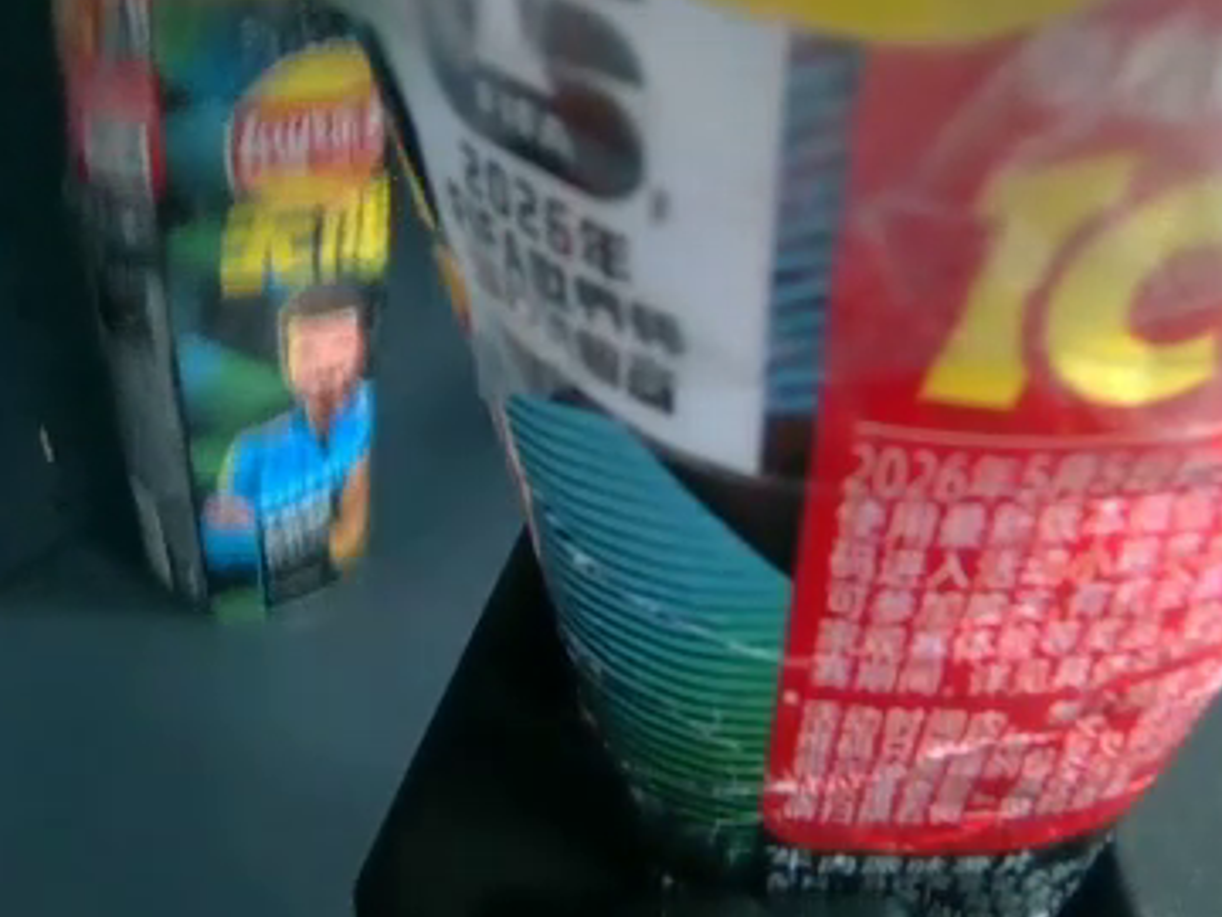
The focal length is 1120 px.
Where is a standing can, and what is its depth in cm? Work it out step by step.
Pixel: (249, 307)
Edge pixels: (82, 244), (392, 208)
Apparent size = sqrt((392 - 82)**2 + (244 - 208)**2) = 312 px
Actual size ~ 7.3 cm
Distance = focal length * actual size / apparent size = 1120 * 7.3 / 312 = 26.2 cm
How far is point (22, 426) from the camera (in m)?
0.313
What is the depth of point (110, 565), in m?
0.347
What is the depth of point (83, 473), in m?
0.341
